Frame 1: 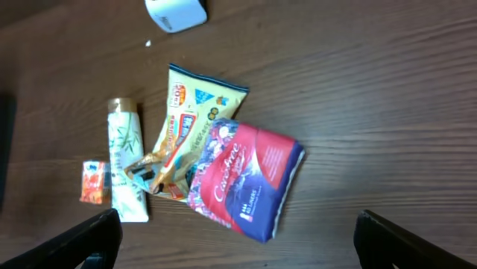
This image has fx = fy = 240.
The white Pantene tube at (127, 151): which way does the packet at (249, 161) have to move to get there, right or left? left
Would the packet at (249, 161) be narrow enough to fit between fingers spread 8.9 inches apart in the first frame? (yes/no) yes
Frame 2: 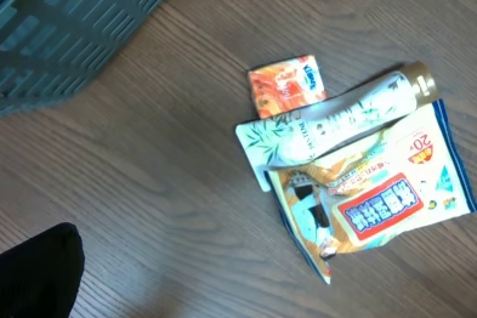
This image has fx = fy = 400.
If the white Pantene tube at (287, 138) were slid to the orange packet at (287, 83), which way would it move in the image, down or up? up
